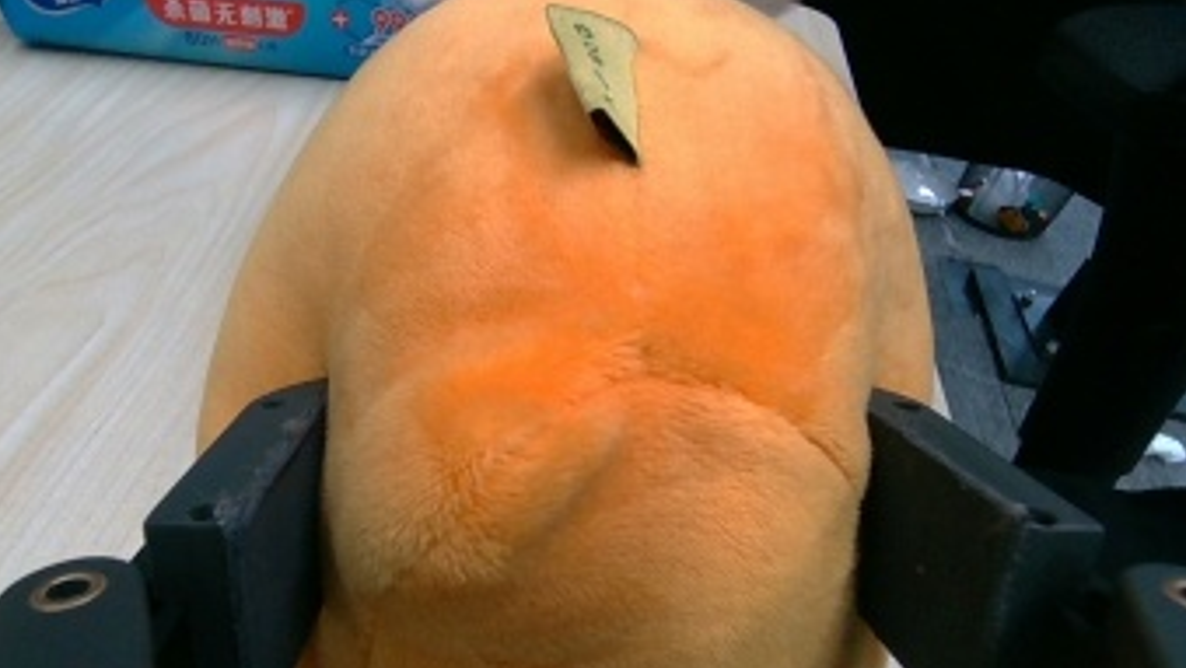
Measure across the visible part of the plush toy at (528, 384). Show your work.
True size: about 10.0 cm
Edge pixels: (211, 384), (928, 384)
Size in pixels = 928 - 211 = 717 px
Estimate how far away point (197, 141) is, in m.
0.268
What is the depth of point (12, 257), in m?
0.217
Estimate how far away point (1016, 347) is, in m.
1.246
